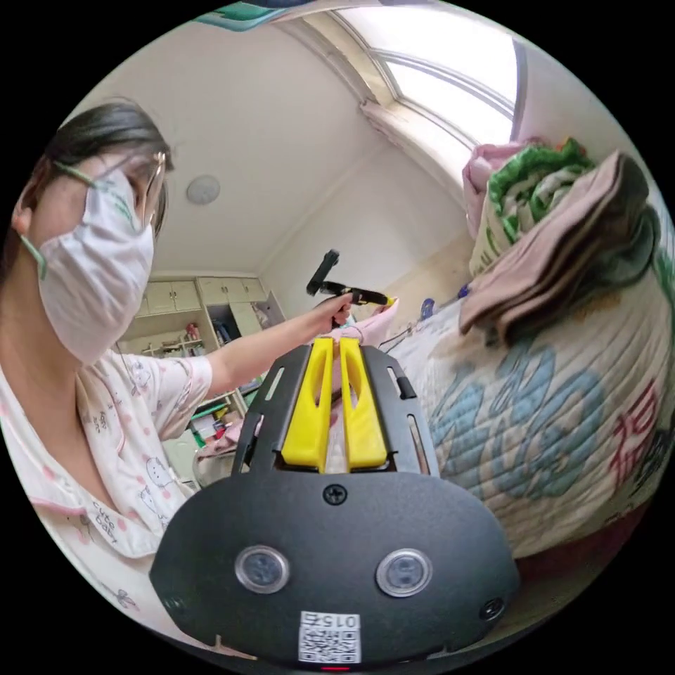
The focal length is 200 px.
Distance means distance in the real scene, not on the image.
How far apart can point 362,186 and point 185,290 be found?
425.1cm

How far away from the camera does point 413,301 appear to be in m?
3.116

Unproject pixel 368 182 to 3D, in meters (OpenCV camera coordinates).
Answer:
(0.644, -3.073, 3.076)

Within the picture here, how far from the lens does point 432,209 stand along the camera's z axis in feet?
8.735

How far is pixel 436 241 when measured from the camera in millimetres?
2771

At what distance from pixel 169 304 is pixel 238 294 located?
1654 millimetres

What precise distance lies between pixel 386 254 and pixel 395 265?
26.3 centimetres

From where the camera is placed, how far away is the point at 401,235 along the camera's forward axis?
10.064 ft

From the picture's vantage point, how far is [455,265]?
2653 mm

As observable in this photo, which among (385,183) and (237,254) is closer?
(385,183)

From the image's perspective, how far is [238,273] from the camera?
15.129 feet

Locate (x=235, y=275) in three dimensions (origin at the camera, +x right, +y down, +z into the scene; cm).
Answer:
(-253.5, -166.5, 450.4)

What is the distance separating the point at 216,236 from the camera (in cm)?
324.9

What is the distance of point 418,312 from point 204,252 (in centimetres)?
439.3

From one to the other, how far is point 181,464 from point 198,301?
3212 millimetres

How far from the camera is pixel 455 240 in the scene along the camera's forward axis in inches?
102.02

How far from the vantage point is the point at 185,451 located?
2.281 meters

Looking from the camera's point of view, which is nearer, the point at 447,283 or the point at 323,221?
the point at 447,283

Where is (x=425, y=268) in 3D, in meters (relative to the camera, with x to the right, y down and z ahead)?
(1.494, -1.198, 2.952)

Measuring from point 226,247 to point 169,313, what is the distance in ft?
6.120
